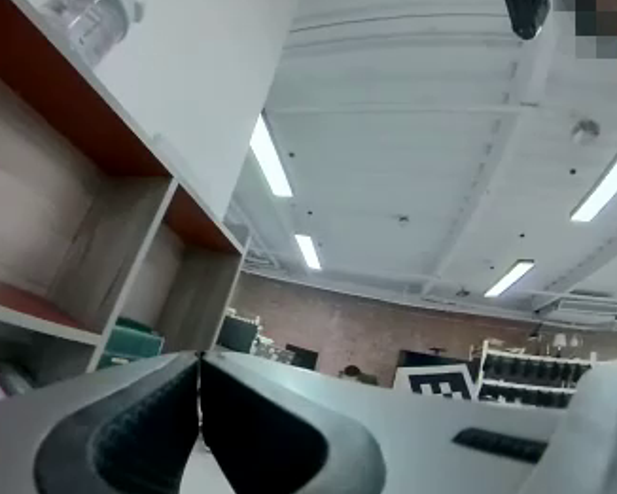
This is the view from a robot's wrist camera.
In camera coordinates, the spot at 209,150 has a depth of 22.4 inches.
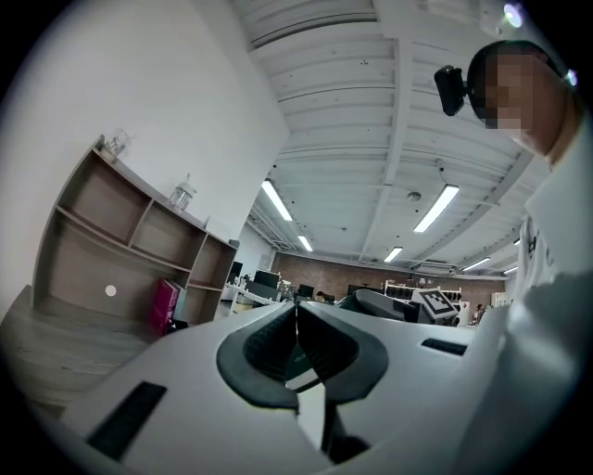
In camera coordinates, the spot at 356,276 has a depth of 185.8 inches.
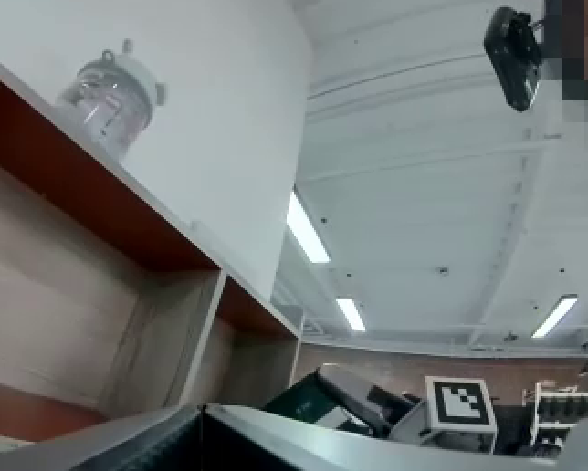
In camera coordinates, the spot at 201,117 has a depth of 18.9 inches.
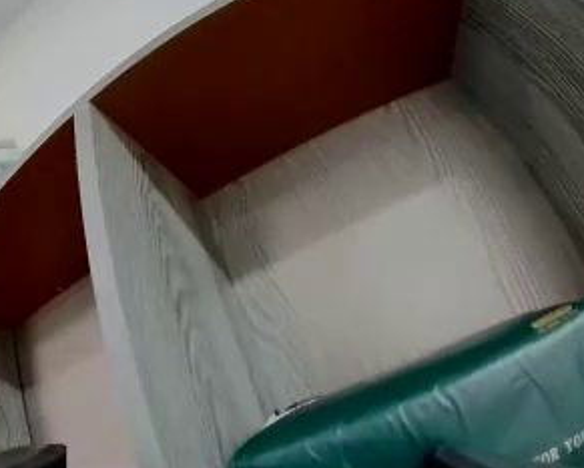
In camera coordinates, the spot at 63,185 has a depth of 6.8 inches.
